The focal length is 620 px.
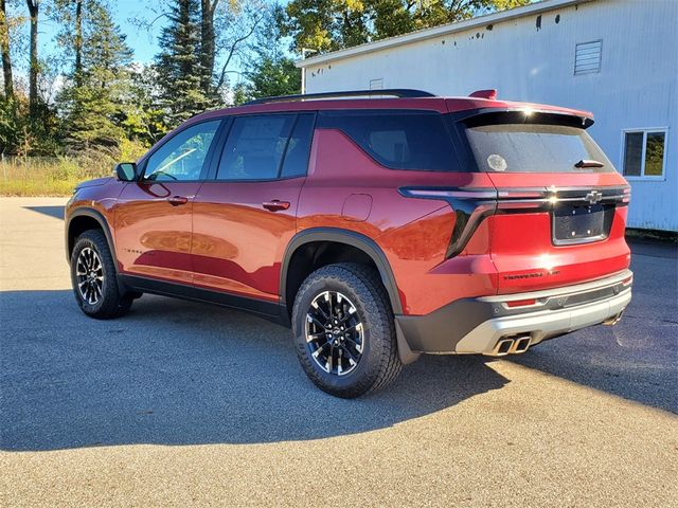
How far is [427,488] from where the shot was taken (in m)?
2.81

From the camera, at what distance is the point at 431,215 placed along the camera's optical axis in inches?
132

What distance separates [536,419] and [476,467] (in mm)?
772

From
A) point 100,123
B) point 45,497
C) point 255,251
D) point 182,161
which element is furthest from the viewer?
point 100,123

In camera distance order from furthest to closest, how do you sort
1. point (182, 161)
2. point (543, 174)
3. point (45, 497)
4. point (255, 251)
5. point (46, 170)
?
point (46, 170)
point (182, 161)
point (255, 251)
point (543, 174)
point (45, 497)

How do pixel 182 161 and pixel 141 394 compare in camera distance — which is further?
pixel 182 161

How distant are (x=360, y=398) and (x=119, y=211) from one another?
299 centimetres

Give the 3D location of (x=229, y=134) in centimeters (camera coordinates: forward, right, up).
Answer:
(484, -86, 93)

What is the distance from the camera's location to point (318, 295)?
3945 millimetres

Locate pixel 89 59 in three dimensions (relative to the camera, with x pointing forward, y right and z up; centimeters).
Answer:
(3978, -1603, 1249)

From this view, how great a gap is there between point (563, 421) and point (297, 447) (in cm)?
156

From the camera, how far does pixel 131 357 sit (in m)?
4.68

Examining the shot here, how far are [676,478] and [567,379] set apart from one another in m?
1.41

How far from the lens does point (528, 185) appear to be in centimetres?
337

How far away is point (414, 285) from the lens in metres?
3.46

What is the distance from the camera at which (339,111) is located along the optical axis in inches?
162

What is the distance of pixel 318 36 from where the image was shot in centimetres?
3036

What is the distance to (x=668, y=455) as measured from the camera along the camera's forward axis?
3.17m

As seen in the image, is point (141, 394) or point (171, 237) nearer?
point (141, 394)

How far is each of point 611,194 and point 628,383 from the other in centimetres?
135

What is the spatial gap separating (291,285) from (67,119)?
1522 inches

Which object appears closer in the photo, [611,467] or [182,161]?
[611,467]

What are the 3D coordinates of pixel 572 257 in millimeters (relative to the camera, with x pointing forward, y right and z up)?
(3576, 1349, -21)
